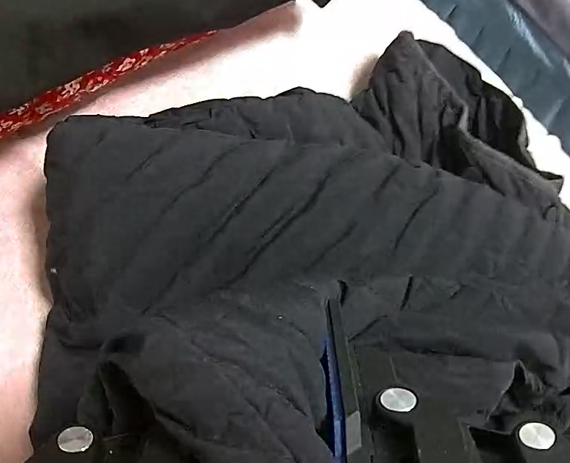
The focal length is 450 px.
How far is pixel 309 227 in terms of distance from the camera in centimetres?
22.3

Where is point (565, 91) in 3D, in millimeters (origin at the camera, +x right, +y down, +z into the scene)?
(614, -299, 815)

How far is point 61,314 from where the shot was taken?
207 mm

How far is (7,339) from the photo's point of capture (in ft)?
0.73

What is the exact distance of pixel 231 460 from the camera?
0.07 meters

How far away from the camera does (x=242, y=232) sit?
219mm

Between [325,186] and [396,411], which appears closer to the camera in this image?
[396,411]

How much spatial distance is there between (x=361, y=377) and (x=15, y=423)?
219mm

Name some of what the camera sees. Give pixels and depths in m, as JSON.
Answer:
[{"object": "black quilted jacket", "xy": [308, 219], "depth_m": 0.224}]

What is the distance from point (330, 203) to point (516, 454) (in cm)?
17.3

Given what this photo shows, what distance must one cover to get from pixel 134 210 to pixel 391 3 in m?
0.42

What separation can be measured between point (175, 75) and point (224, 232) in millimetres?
161

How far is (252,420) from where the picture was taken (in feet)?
0.24

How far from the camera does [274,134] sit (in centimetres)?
25.5

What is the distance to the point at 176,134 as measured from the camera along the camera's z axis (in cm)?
22.7

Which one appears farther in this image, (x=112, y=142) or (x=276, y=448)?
(x=112, y=142)

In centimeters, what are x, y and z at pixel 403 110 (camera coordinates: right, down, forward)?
(9.6, -9.7, 34.8)

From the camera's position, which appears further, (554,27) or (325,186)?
(554,27)
